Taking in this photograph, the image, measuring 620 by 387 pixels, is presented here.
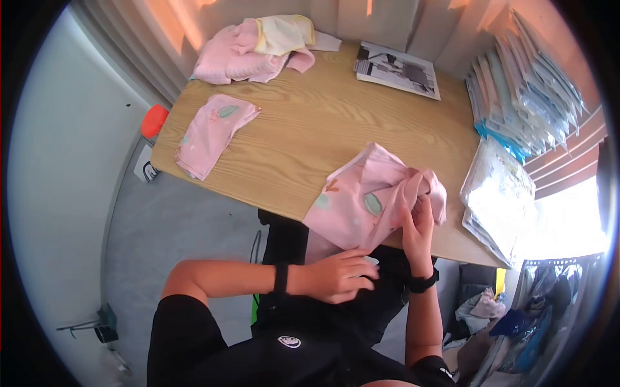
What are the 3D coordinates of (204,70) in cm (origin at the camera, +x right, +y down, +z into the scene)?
(-32.4, -34.6, 45.2)

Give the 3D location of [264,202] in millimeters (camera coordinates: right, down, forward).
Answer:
(-99, 33, 401)

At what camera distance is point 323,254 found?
0.417 meters

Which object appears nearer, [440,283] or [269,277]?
[269,277]

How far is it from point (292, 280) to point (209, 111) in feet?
1.538

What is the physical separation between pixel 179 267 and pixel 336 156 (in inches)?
15.29

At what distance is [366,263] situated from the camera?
323mm

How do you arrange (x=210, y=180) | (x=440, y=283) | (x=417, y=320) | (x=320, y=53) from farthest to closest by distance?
(x=440, y=283), (x=320, y=53), (x=210, y=180), (x=417, y=320)

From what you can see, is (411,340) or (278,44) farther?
(278,44)

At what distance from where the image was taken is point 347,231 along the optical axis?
0.371m

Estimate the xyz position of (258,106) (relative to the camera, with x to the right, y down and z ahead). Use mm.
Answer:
(-140, -207, 472)

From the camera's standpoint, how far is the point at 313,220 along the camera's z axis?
0.387m

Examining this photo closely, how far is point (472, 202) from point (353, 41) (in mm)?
610

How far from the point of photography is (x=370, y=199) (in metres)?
0.376

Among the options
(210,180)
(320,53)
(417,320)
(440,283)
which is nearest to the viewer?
(417,320)

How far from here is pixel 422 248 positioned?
0.301 m

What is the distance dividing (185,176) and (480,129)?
823 millimetres

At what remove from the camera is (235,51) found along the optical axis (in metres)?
0.452

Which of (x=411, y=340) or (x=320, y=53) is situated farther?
(x=320, y=53)

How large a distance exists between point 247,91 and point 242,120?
121 millimetres

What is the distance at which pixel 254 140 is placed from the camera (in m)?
0.444

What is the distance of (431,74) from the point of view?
18.59 inches

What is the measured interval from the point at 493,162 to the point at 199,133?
0.803 m
